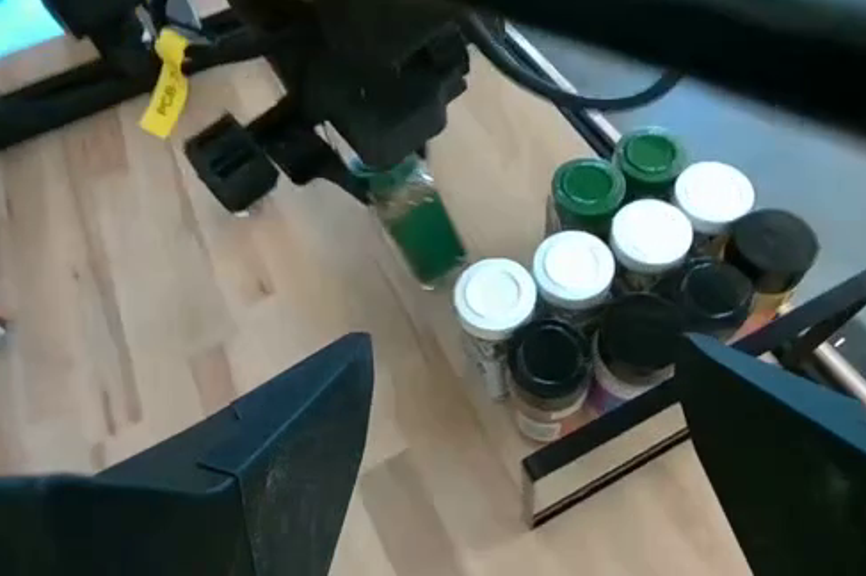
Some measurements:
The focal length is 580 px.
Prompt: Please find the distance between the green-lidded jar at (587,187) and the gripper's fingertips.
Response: My estimate: 10 in.

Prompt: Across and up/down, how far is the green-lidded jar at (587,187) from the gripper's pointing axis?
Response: Move 2 in to the right and 1 in down.

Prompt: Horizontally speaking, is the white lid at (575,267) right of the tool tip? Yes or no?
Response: Yes.

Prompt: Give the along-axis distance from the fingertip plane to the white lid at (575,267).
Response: 8 in from the fingertips.

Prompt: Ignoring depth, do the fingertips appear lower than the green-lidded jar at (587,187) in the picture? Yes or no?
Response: Yes.

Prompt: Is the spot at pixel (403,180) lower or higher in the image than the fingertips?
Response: In the image, the spot at pixel (403,180) appears higher than the fingertips.

